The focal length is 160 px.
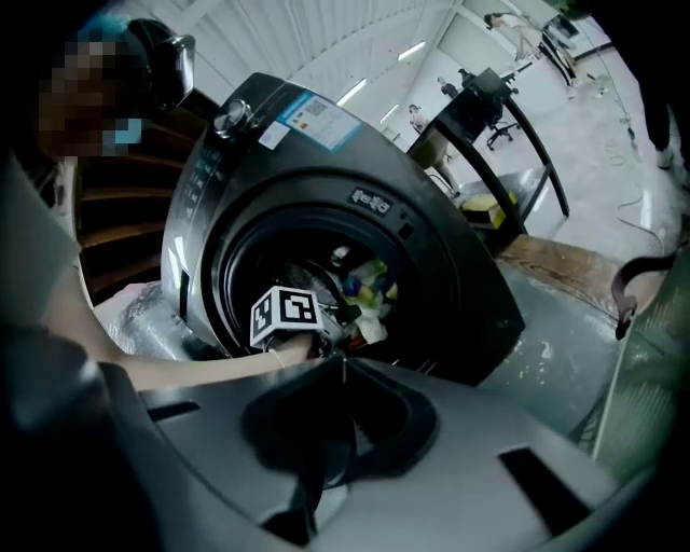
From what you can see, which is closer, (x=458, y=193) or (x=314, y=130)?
(x=314, y=130)

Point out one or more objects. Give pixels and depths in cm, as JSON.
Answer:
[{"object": "dark washing machine", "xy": [323, 163], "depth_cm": 18.2}]

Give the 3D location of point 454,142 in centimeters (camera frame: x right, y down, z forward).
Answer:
(35.4, -44.9, 38.7)

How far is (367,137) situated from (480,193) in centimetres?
104.3

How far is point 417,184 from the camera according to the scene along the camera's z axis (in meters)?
0.194

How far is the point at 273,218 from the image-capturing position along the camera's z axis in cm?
22.3

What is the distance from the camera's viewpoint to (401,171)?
0.618ft

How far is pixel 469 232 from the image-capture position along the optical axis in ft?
0.702

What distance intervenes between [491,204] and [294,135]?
768mm

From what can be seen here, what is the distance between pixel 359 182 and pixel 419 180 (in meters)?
0.084

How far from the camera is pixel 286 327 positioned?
18.2 centimetres

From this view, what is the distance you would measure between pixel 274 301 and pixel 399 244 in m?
0.191

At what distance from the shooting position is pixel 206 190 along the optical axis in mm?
194

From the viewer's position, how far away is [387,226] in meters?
0.221

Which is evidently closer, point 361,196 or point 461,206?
point 361,196

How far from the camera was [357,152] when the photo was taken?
0.179 metres

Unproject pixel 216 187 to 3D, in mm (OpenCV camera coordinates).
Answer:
(-205, -142, 192)

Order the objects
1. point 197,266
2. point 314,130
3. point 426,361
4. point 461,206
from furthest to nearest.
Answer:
point 461,206 → point 426,361 → point 197,266 → point 314,130
